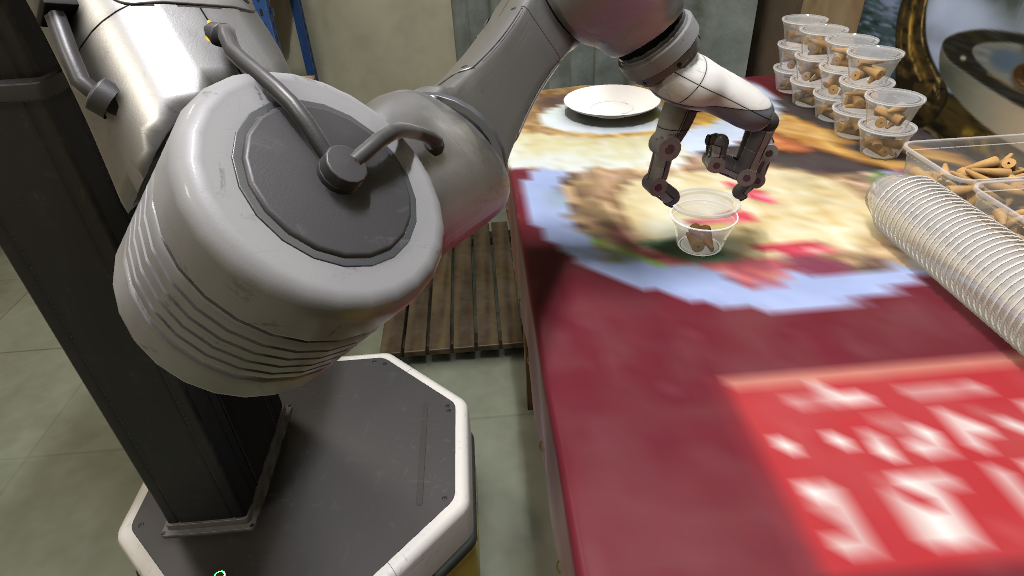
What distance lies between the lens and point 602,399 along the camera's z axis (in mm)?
446

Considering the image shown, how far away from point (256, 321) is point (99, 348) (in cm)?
64.4

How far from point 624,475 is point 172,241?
0.301m

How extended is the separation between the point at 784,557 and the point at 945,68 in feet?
2.487

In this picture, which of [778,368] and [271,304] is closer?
[271,304]

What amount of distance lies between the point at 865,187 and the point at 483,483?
2.926 feet

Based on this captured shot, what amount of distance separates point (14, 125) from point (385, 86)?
6.012 ft

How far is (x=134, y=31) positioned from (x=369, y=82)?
220.4 cm

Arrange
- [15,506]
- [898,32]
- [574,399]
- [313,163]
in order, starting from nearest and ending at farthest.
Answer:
[313,163] → [574,399] → [898,32] → [15,506]

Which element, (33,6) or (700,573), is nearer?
(33,6)

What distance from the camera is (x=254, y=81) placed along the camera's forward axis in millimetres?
210

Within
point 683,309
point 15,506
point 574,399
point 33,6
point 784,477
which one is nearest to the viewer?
point 33,6

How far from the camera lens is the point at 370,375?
45.81 inches

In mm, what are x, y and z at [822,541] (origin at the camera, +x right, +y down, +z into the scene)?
(177, 145, 346)

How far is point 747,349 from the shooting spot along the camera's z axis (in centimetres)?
48.4

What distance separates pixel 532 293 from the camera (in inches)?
22.17

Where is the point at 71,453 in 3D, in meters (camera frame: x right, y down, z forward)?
(-0.997, 0.375, 1.374)

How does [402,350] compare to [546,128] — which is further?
[402,350]

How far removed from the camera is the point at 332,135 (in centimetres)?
21.8

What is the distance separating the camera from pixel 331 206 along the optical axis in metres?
0.203

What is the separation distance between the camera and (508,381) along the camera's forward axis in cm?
150.1

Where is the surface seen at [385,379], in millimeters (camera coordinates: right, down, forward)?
(-240, 174, 1153)

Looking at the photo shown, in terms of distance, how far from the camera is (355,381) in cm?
115.1
